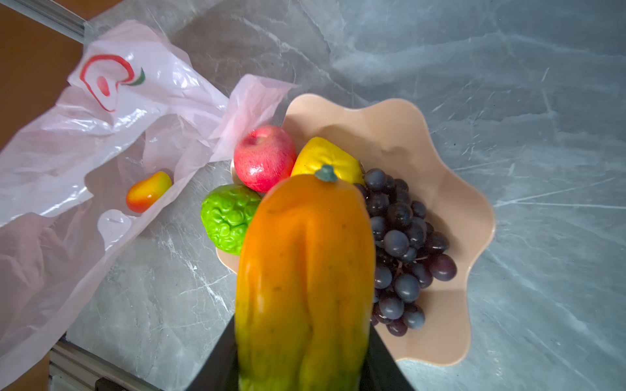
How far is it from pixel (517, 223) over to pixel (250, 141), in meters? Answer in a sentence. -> As the crow flies, pixel (517, 223) to pixel (250, 141) is 0.255 m.
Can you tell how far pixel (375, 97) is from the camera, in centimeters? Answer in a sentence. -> The camera is separated from pixel (375, 97) by 25.6 cm.
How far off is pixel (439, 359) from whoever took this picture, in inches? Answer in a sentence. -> Pixel (439, 359) appears at a camera distance of 6.5 in.
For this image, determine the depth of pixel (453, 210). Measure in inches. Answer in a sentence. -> In this image, the depth of pixel (453, 210) is roughly 6.9 in.
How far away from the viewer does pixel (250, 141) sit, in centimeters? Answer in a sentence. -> The distance between the lens and pixel (250, 141) is 20.4 cm.
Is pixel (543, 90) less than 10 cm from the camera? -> No.
